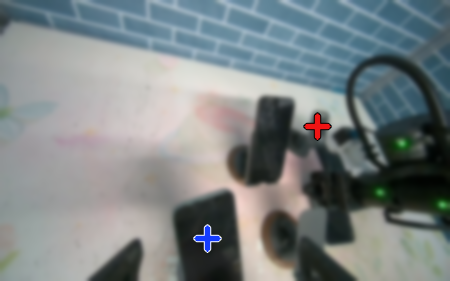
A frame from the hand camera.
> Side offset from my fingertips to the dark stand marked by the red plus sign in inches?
right 9.7
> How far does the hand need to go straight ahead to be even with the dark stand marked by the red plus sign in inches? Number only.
12.0
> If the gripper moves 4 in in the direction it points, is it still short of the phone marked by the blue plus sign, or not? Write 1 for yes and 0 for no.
0
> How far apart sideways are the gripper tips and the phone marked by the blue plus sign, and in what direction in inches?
left 0.4
